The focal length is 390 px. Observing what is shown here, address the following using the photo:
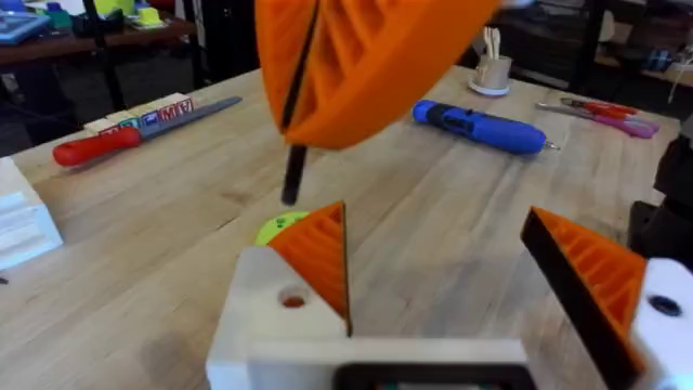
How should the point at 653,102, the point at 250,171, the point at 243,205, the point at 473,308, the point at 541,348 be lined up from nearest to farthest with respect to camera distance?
the point at 541,348
the point at 473,308
the point at 243,205
the point at 250,171
the point at 653,102

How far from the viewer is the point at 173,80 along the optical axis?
2.956 m

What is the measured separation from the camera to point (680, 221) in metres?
0.353

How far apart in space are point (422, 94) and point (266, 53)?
0.048 m

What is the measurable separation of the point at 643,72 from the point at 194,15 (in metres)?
2.523

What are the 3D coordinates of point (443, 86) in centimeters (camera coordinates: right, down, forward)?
(20.8, -23.4, 81.9)

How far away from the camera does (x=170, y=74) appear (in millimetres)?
3050

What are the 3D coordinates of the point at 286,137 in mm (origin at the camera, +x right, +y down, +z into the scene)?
(-14, -15, 99)

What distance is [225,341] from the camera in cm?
11.7

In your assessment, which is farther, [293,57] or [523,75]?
[523,75]

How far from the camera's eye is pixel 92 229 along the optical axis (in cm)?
40.8

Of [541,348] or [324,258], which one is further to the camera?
[541,348]

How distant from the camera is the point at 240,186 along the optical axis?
1.591 ft

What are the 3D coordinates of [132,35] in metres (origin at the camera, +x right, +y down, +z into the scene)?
(-0.702, -0.545, 1.313)

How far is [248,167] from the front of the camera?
52.2 centimetres

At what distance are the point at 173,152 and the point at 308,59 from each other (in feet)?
1.643

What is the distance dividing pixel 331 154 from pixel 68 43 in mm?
1130

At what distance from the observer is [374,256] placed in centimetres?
40.4

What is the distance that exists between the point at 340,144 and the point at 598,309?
4.61 inches

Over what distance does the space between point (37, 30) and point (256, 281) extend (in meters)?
1.522

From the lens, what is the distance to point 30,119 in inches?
50.84

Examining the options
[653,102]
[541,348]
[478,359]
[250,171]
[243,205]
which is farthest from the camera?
[653,102]

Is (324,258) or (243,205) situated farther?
(243,205)
